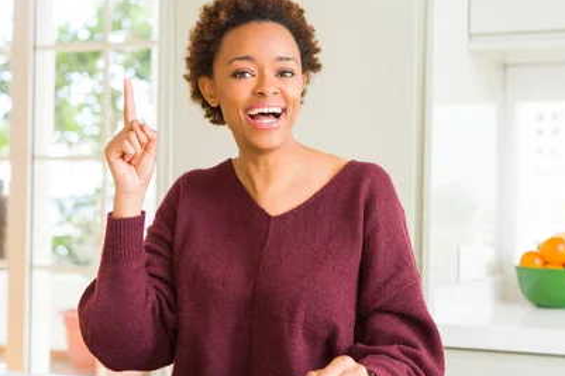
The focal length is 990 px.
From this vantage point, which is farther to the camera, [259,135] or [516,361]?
[516,361]

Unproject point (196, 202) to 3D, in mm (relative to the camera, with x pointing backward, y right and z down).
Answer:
(-1541, -134, 22)

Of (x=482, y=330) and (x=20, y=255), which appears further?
(x=20, y=255)

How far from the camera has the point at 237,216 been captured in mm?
1501

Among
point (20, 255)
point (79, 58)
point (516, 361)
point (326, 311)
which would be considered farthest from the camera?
point (79, 58)

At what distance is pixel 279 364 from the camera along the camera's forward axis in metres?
1.40

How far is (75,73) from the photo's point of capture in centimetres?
824

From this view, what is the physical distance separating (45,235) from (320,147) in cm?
161

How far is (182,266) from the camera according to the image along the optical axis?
1492 millimetres

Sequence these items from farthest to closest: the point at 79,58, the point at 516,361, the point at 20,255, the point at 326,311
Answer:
1. the point at 79,58
2. the point at 20,255
3. the point at 516,361
4. the point at 326,311

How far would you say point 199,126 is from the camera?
2591 millimetres

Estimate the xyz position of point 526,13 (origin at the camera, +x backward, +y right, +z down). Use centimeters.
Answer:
(-251, 61, -43)

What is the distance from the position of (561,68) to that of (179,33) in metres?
1.13

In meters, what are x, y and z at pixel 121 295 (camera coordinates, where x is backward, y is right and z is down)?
(-1.42, -0.23, 0.15)

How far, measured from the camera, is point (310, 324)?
4.57 ft

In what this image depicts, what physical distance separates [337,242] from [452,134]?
1172mm

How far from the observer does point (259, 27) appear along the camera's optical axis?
1471mm

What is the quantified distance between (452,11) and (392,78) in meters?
0.24

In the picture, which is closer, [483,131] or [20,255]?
[483,131]

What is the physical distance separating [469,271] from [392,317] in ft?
4.34

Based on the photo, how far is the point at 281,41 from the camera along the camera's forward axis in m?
1.46

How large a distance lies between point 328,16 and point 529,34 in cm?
51

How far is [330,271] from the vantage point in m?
1.40
